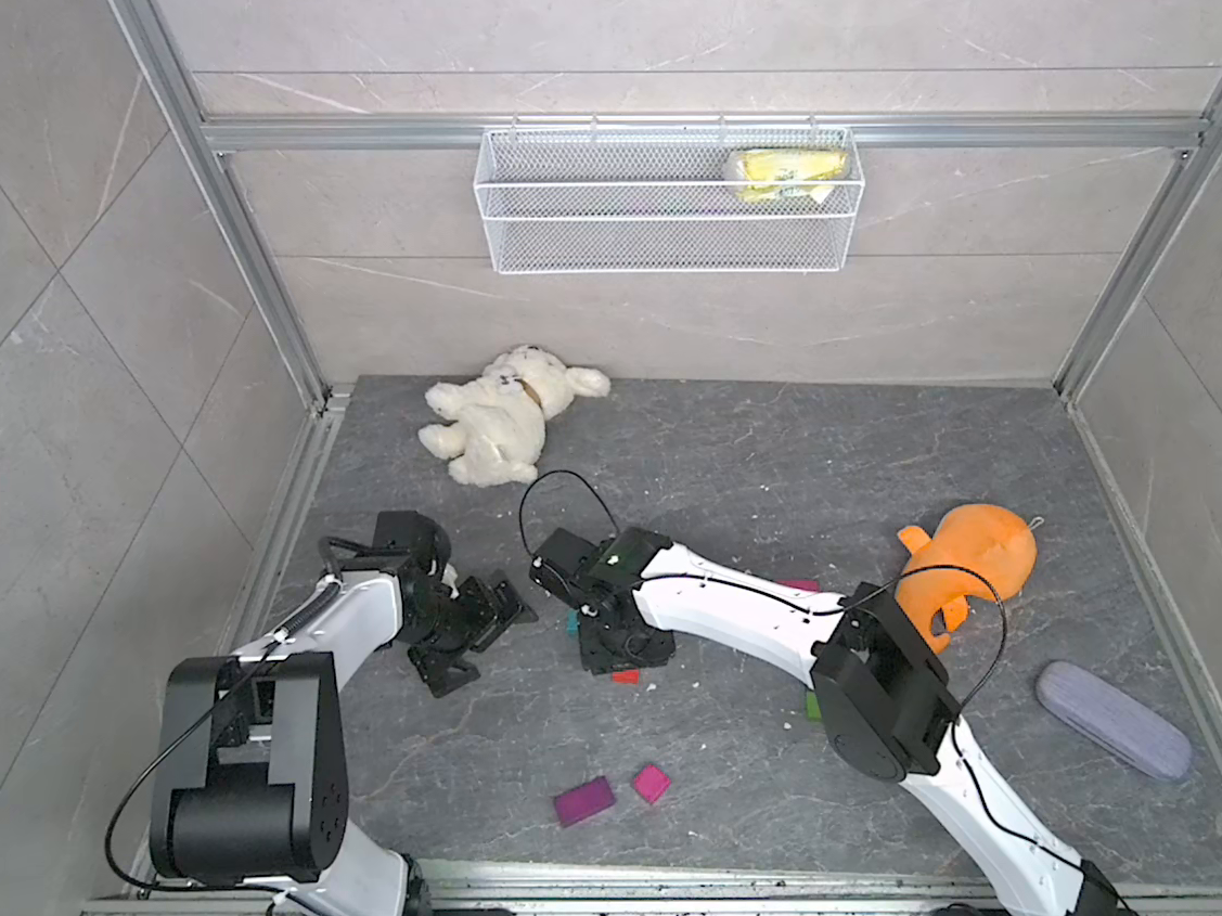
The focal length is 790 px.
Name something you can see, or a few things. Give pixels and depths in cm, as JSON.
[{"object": "purple rectangular block", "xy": [575, 804], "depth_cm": 83.7}, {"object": "pink cube block", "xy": [652, 784], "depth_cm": 84.6}, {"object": "white plush dog", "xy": [489, 433], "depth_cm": 104.3}]
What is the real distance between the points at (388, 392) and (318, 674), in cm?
82.7
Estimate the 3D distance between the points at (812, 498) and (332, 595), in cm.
68.6
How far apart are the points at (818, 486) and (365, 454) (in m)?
0.655
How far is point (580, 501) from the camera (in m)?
1.097
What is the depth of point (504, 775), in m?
0.863
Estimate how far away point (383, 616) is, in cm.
65.7
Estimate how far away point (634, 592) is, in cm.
67.8
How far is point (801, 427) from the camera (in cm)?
118.7
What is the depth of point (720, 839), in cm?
81.8
